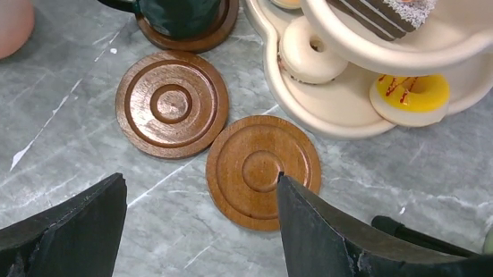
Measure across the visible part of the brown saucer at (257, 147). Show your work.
Physical size ≈ 10.8 cm
Opposite edges: (219, 209), (301, 132)
Size in pixels = √((301 − 219)² + (209 − 132)²) = 112 px
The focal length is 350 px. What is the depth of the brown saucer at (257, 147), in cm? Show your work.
Depth = focal length × physical size / size in pixels = 350 × 10.8 / 112 = 33.8 cm
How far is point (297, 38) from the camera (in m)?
0.332
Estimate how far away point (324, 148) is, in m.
0.349
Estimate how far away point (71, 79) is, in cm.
35.2
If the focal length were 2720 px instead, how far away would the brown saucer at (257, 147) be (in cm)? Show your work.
Depth = focal length × physical size / size in pixels = 2720 × 10.8 / 112 = 262.3 cm
